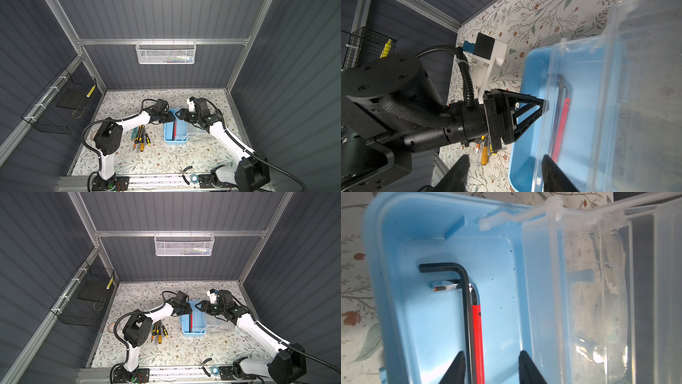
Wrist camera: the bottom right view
How far forward along the gripper's pointing direction does the red key at (478, 326) sit relative to the gripper's fingertips?
A) 4.9 in
B) 1.2 in
C) 10.2 in
D) 2.4 in
Answer:
D) 2.4 in
how far is the box at (431, 326) in front of gripper along the direction its pointing
A) 7.0 in
B) 3.5 in
C) 1.8 in
Answer:
C) 1.8 in
For alignment with the red key at (478, 326), would you move the gripper left or right?
A) left
B) right
Answer:
A) left
left/right + up/down from the gripper axis to the black key at (442, 267)
A) 1.8 in to the left, 1.4 in down
B) 1.8 in to the left, 1.4 in up
C) 1.8 in to the right, 1.4 in up
D) 1.8 in to the right, 1.4 in down
Answer:
B) 1.8 in to the left, 1.4 in up
How far is it, along the gripper's heading, from the fingertips to the black key at (442, 267)?
A) 2.6 in
B) 4.0 in
Answer:
A) 2.6 in
Work out how far left or right the box at (431, 326) is from the claw.
A) 2.3 in to the left
B) 2.3 in to the right
Answer:
A) 2.3 in to the left
